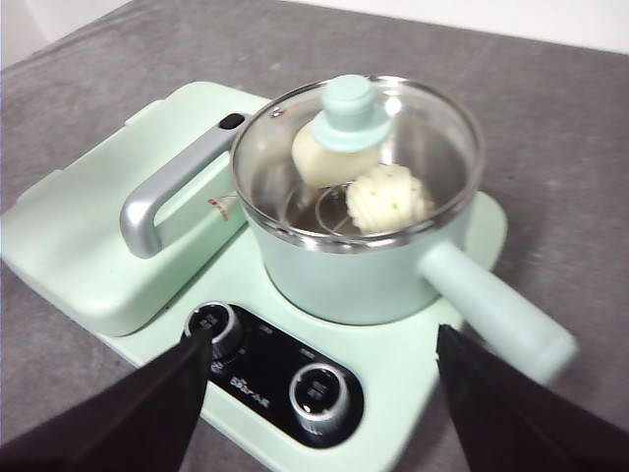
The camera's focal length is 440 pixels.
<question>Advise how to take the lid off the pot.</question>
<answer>Grip the round knob in the middle of the lid and lift it straight up, keeping clear of any steam.</answer>
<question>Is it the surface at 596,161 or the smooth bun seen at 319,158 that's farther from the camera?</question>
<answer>surface at 596,161</answer>
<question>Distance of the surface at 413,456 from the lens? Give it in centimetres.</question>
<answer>29.2</answer>
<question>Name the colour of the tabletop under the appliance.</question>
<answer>The tabletop is dark grey.</answer>
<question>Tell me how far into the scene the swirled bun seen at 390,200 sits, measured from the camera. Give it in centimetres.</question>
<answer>28.3</answer>
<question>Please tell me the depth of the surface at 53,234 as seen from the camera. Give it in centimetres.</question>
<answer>33.8</answer>
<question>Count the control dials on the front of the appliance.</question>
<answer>There are two control dials.</answer>
